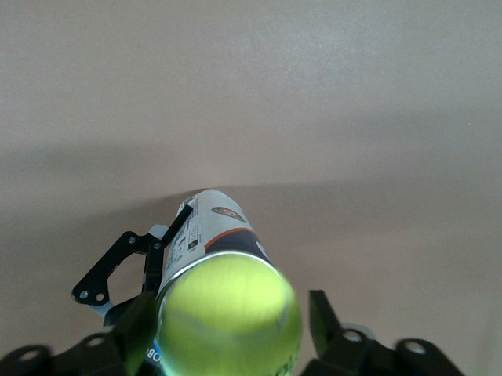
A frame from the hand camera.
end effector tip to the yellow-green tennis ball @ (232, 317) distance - 0.6 in
